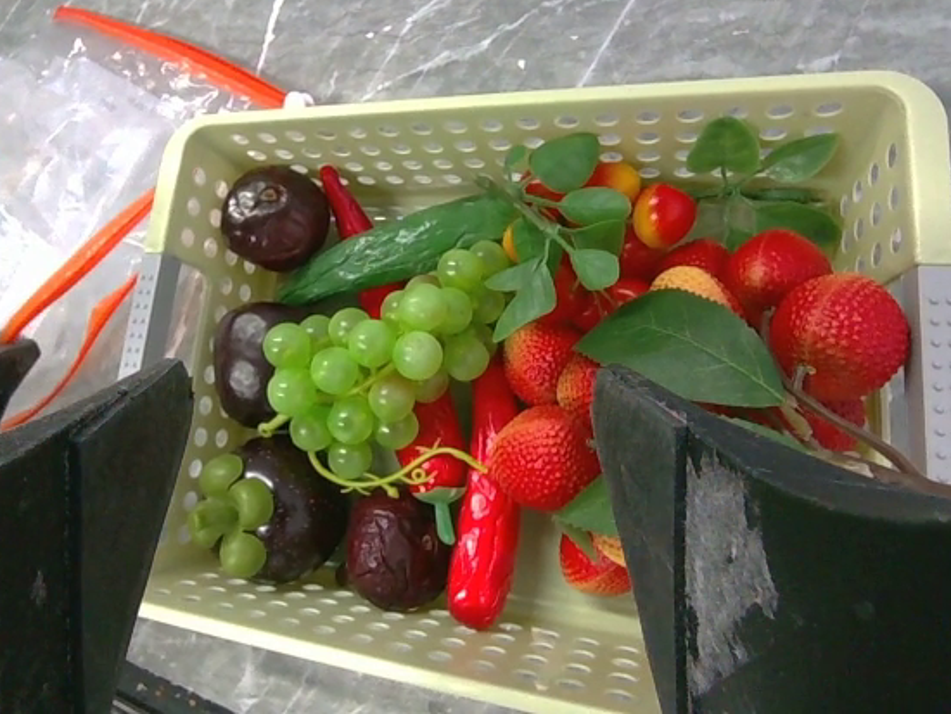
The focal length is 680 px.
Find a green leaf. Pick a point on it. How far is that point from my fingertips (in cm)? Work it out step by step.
Where the fingertips would meet: pixel (401, 371), depth: about 14.9 cm
Green leaf: pixel (676, 337), depth: about 21.0 cm
Ahead = object depth - fingertip depth = 21.0 - 14.9 = 6.1 cm
Right of the fingertips: about 8.4 cm
Down from the fingertips: about -0.3 cm
Total distance = sqrt(ahead^2 + right^2 + down^2) = sqrt(6.1^2 + 8.4^2 + (-0.3)^2) = 10.4 cm
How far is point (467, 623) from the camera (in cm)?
25.7
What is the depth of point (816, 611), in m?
0.07
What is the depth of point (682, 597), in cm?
10.1
